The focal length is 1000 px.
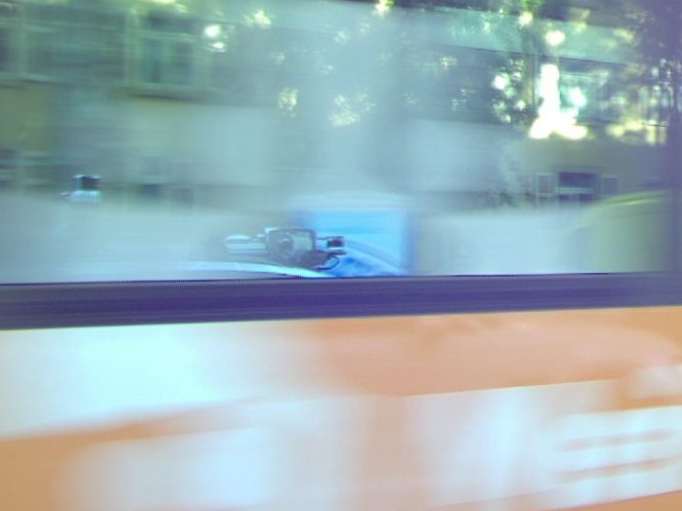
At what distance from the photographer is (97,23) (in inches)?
87.0

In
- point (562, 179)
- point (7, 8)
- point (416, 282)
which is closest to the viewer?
point (7, 8)

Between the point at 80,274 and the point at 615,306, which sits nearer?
the point at 80,274

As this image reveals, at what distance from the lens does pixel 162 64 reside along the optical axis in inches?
86.1

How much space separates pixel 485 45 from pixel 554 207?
1.45 ft

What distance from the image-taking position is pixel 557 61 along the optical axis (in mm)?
2504

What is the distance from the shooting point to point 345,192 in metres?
2.38

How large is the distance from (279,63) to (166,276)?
50 cm

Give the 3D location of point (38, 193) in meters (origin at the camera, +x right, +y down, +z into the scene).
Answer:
(-0.58, -0.12, 2.17)

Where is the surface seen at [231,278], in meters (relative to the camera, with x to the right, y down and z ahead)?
(-0.22, 0.04, 2.25)

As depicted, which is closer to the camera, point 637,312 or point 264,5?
point 264,5

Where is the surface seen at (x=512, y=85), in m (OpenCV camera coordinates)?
(0.42, -0.40, 2.42)

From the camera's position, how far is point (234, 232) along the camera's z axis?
2305 millimetres

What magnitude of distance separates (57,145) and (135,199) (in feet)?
0.58

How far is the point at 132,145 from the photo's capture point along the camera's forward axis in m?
2.27

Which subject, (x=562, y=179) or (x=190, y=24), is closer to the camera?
(x=190, y=24)

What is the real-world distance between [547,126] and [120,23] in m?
1.02

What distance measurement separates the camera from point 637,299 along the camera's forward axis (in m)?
2.61

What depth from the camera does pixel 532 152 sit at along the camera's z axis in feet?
8.18

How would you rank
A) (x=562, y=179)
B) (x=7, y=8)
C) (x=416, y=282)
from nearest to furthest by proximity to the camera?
(x=7, y=8), (x=416, y=282), (x=562, y=179)

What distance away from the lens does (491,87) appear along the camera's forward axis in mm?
2417

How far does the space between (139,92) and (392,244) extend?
69 cm

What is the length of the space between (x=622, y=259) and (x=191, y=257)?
110 cm
